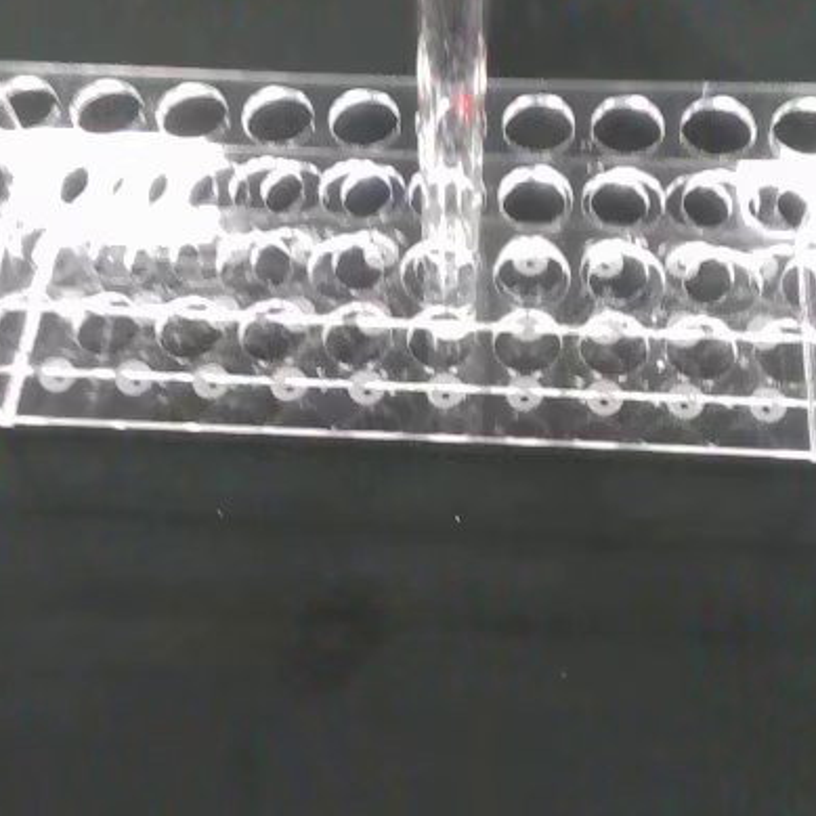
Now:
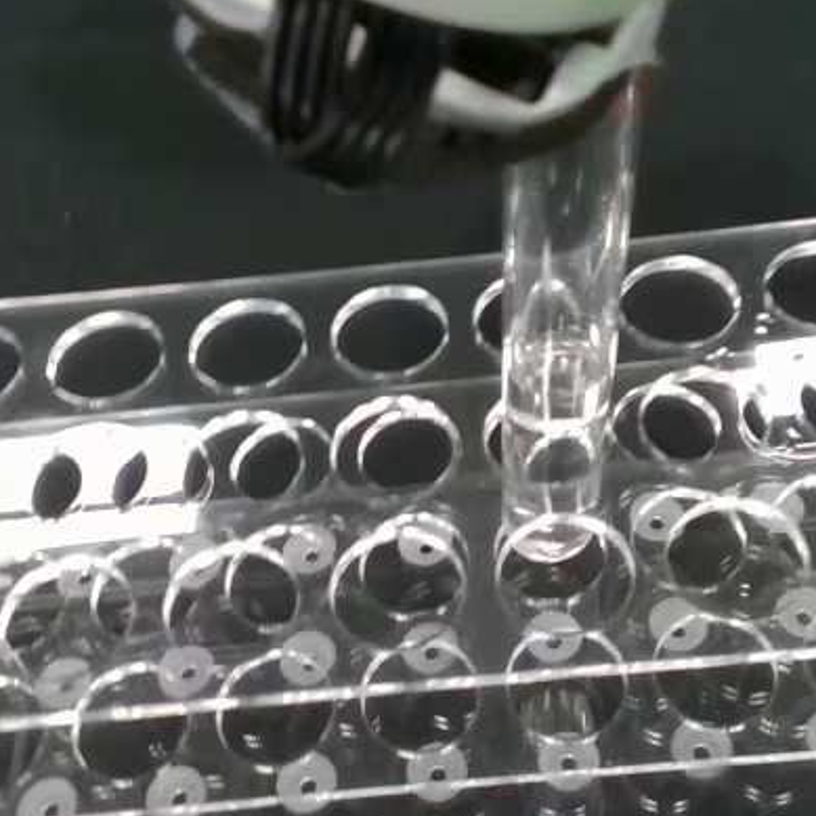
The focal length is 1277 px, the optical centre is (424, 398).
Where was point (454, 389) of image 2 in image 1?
[393, 157]
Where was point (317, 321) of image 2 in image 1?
[321, 107]
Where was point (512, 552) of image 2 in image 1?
[422, 261]
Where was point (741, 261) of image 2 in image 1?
[580, 103]
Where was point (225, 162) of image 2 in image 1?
out of view
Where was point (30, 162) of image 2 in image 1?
out of view
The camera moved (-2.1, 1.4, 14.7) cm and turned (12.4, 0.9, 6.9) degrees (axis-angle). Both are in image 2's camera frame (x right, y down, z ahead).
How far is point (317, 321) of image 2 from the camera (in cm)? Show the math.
Same point in image 1: (321, 107)
Lens distortion: small
Corrected for the turn = (321, 107) rotated by (-12.4, -0.9, -6.9) degrees = (286, 403)
Disparity in y = 403 - 321 = 82 px
Pixels from centre = 403 - 398 = 5 px
Depth = (focal length * move down - pixels from centre * move ahead) / disparity = (1277 * 1.4 - 5 * 14.7) / 82 = (1787.8 - 73.5) / 82 = 1714.3 / 82 = 20.9 cm
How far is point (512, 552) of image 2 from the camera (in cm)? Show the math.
Same point in image 1: (422, 261)
Lens distortion: small
Corrected for the turn = (422, 261) rotated by (-12.4, -0.9, -6.9) degrees = (402, 540)
Disparity in x = 402 - 512 = -110 px
Pixels from centre = 402 - 424 = -22 px
Depth = (focal length * move right - pixels from centre * move ahead) / disparity = (1277 * (-2.1) - (-22) * 14.7) / (-110) = (-2681.7 - (-323.4)) / (-110) = -2358.3 / (-110) = 21.4 cm
